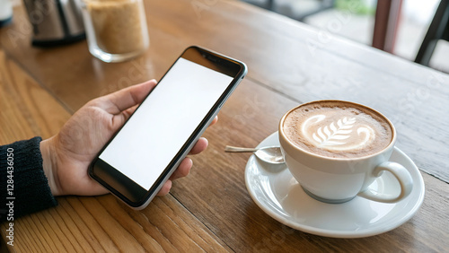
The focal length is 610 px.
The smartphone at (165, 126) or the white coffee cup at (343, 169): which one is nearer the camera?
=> The white coffee cup.
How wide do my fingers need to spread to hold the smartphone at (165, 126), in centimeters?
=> 6 cm.
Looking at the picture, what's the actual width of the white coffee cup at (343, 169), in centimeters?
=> 10 cm.
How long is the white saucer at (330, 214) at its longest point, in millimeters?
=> 136 mm.
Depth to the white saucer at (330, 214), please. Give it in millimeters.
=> 494 mm.
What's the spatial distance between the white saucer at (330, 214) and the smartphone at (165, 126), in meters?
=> 0.17 m.
